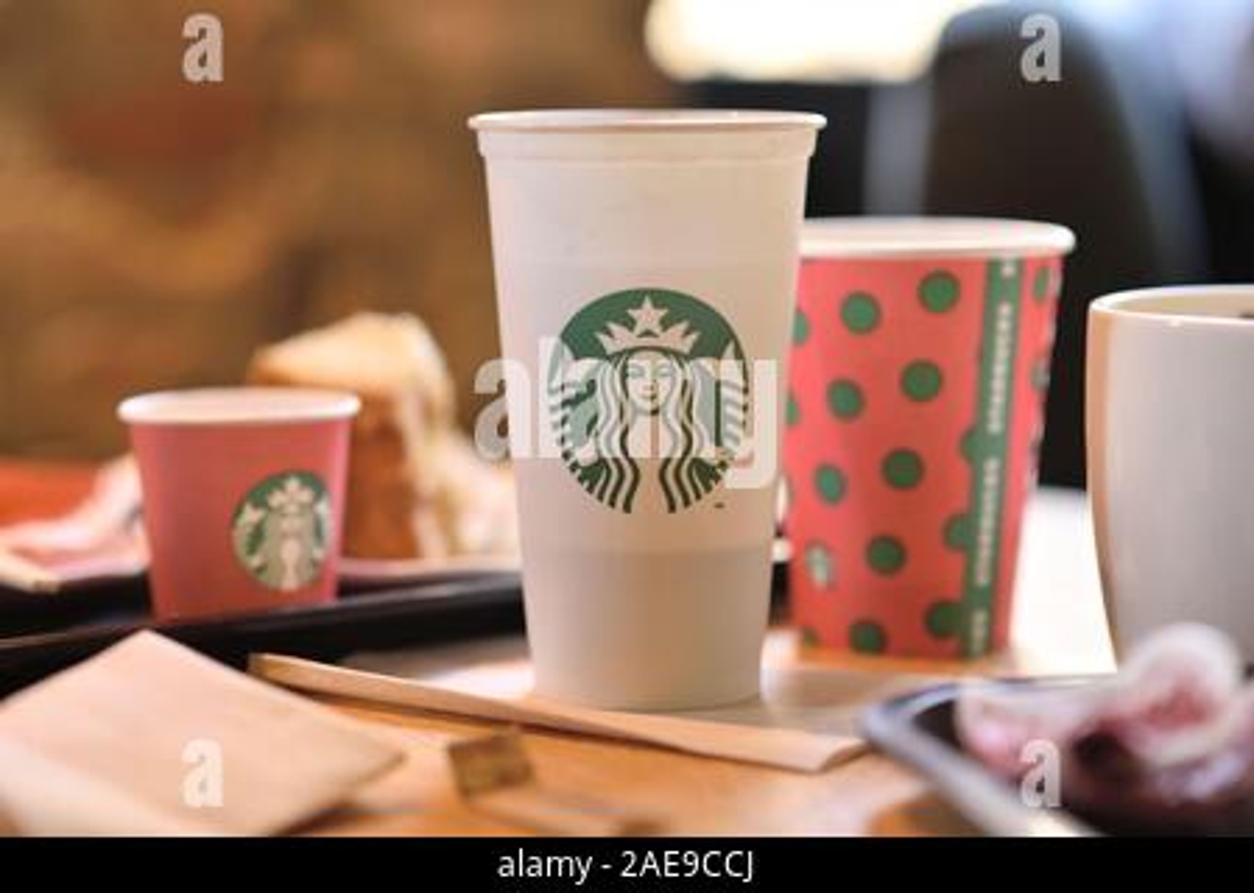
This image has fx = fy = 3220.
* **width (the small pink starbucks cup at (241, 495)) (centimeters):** 7
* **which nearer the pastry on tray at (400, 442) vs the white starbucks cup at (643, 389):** white starbucks cup
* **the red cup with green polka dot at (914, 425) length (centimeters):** 12
